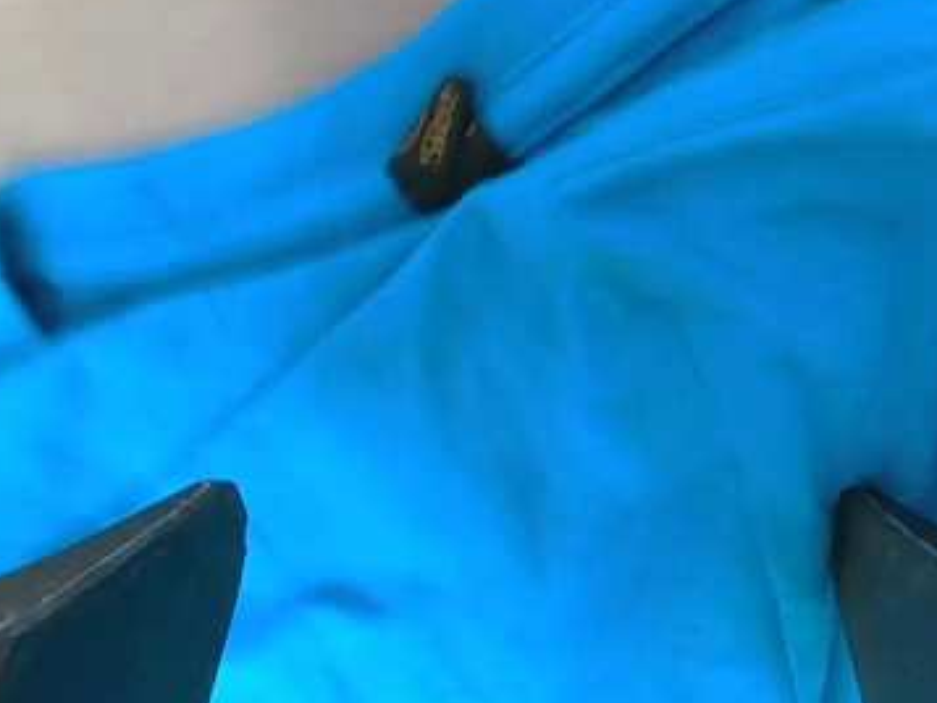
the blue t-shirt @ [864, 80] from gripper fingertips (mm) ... 73
